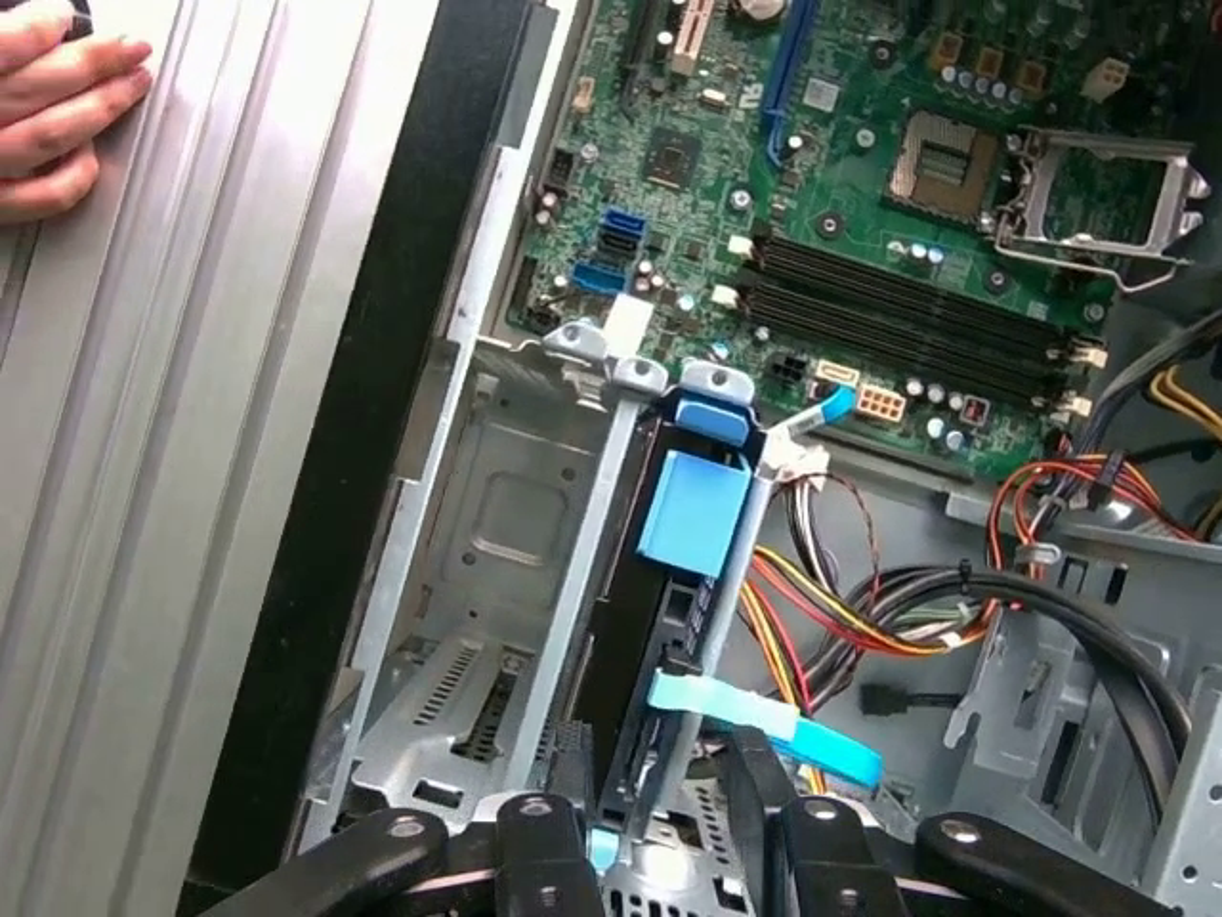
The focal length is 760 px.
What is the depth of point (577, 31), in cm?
30.0
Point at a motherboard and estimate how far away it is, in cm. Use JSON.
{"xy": [791, 172], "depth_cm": 31.1}
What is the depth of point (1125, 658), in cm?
23.3
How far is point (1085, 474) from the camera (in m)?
0.284
